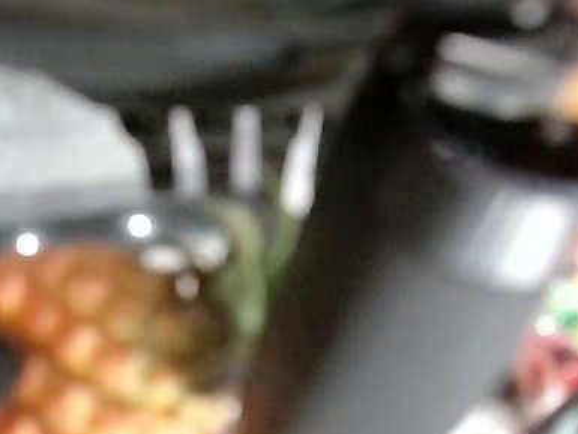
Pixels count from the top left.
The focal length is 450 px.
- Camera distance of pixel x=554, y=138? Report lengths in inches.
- 3.1 inches.
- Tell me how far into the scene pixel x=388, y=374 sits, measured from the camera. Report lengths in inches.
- 3.3 inches.
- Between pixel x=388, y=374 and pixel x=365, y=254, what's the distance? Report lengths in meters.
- 0.025 meters.
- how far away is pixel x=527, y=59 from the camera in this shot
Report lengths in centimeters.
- 7.4 centimeters.
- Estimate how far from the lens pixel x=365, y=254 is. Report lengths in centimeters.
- 7.7 centimeters.
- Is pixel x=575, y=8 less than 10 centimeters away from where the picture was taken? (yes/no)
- Yes.
